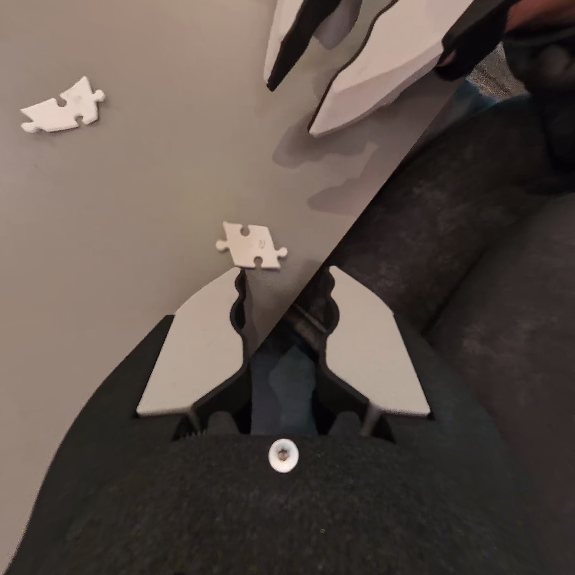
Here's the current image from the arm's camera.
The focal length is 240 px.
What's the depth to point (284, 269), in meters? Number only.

0.149

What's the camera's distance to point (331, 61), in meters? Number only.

0.171

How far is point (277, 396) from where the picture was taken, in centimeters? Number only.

18.5

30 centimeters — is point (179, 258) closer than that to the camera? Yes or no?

Yes.

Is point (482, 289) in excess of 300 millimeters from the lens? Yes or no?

No.

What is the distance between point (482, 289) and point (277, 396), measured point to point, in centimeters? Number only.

15.4

